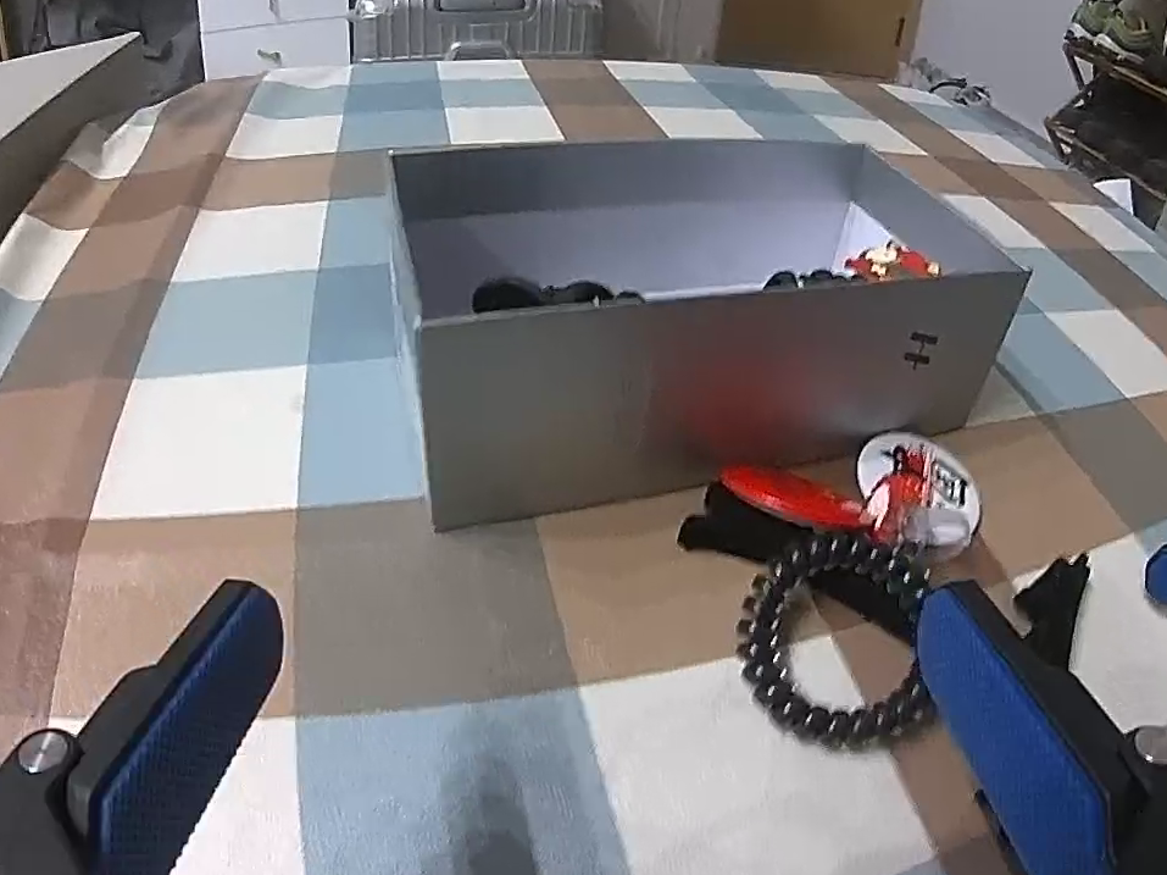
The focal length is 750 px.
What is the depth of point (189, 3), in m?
1.492
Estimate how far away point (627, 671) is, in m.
0.163
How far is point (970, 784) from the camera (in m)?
0.140
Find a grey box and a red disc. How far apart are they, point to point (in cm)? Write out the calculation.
Grey box: at (546, 410), depth: about 17.4 cm
Red disc: at (783, 493), depth: about 18.0 cm
Gap across the image: about 6.1 cm
Depth gap = 18.0 - 17.4 = 0.6 cm
Straight-line distance = sqrt(gap across the image^2 + depth gap^2) = sqrt(6.1^2 + 0.6^2) = 6.1 cm
